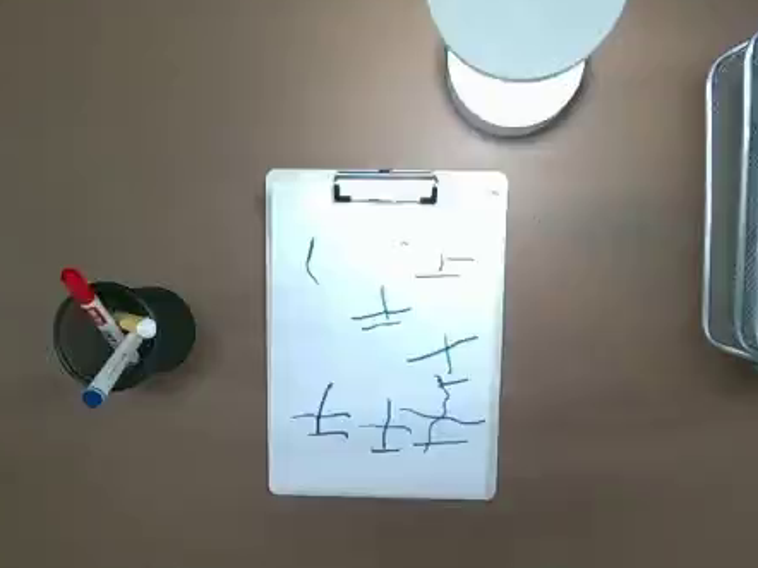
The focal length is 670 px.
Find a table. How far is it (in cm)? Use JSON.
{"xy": [350, 555], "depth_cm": 65.8}
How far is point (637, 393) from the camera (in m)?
0.626
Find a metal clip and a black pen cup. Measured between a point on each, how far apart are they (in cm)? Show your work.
Metal clip: at (385, 189), depth ≈ 60.4 cm
Black pen cup: at (167, 330), depth ≈ 56.9 cm
Gap across the image ≈ 22.7 cm
Depth gap = 60.4 − 56.9 = 3.5 cm
Distance = √(gap across the image² + depth gap²) = √(22.7² + 3.5²) = 23.0 cm
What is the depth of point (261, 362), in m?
0.634
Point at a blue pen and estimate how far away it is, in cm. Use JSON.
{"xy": [115, 364], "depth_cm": 52.2}
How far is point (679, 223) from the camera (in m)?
0.603
